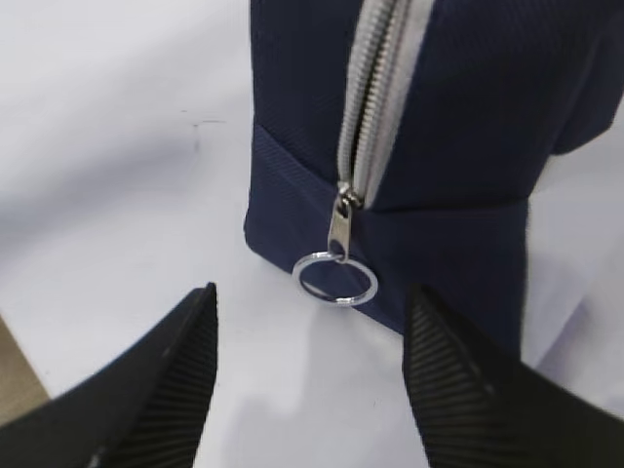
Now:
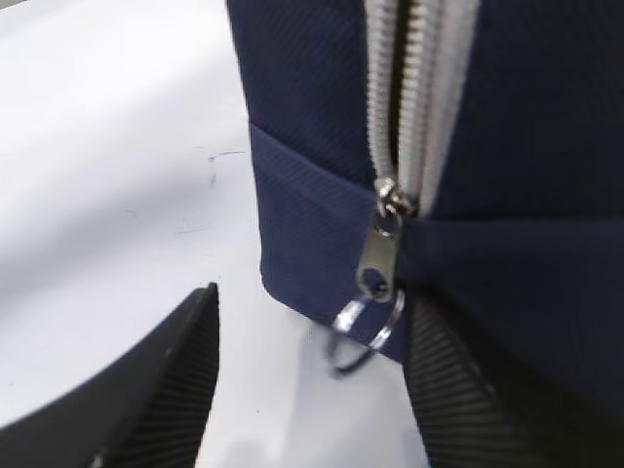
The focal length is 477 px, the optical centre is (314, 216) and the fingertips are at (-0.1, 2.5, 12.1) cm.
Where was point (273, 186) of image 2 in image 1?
[265, 171]
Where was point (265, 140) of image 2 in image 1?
[265, 137]
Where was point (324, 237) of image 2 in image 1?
[298, 214]
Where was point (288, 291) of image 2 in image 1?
[265, 246]
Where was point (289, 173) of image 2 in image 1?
[278, 163]
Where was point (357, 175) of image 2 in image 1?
[326, 175]
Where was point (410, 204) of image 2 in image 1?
[358, 201]
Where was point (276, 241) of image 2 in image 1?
[261, 210]
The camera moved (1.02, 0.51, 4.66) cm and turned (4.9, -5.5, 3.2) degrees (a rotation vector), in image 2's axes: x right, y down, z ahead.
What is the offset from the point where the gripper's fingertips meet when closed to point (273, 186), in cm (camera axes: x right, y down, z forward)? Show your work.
In image 1: (265, 171)
Lens distortion: small
With the camera's turn undone = (265, 171) rotated by (-4.9, 5.5, -3.2) degrees = (310, 214)
Shift in x = 310 - 273 = 37 px
Pixels from centre = 310 - 314 = -4 px
Depth = (focal length * move right - pixels from centre * move ahead) / shift = (477 * 1.02 - (-4) * 4.66) / 37 = (486.54 - (-18.64)) / 37 = 505.18 / 37 = 13.7 cm
Right of the camera = (x - centre x) * depth / focal length = (273 - 314) * 13.7 / 477 = -1.2 cm
Down from the camera = (y - centre y) * depth / focal length = (186 - 216) * 13.7 / 477 = -0.9 cm
Offset = (right, down, depth) - fingertips = (-1.2, -0.9, 13.7) - (-0.1, 2.5, 12.1) = (-1.1, -3.4, 1.6) cm
Between the fingers? no
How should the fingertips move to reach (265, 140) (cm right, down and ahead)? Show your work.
In image 1: (265, 137)
Lens distortion: small
With the camera's turn undone = (265, 137) rotated by (-4.9, 5.5, -3.2) degrees = (308, 180)
Shift in x = 308 - 265 = 43 px
Pixels from centre = 308 - 314 = -6 px
Depth = (focal length * move right - pixels from centre * move ahead) / shift = (477 * 1.02 - (-6) * 4.66) / 43 = (486.54 - (-27.96)) / 43 = 514.5 / 43 = 12.0 cm
Right of the camera = (x - centre x) * depth / focal length = (265 - 314) * 12.0 / 477 = -1.2 cm
Down from the camera = (y - centre y) * depth / focal length = (140 - 216) * 12.0 / 477 = -1.9 cm
Offset = (right, down, depth) - fingertips = (-1.2, -1.9, 12.0) - (-0.1, 2.5, 12.1) = (-1.1, -4.4, -0.1) cm
Between the fingers? no
